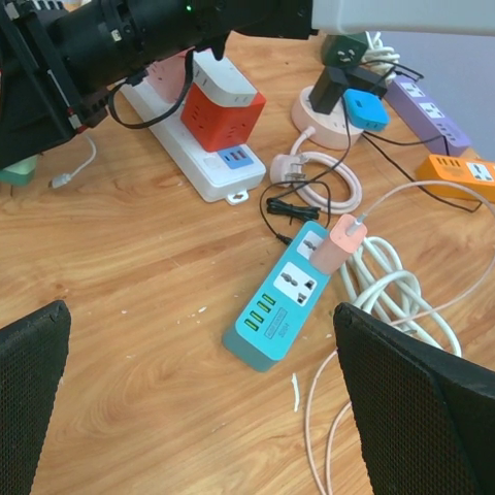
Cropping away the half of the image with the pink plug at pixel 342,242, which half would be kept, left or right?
Left

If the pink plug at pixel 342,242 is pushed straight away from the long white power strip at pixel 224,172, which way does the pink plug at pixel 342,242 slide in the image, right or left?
Right

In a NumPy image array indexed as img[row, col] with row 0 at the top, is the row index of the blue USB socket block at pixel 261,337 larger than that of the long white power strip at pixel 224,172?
Yes

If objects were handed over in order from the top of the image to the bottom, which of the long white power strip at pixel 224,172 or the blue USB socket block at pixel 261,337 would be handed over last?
The blue USB socket block

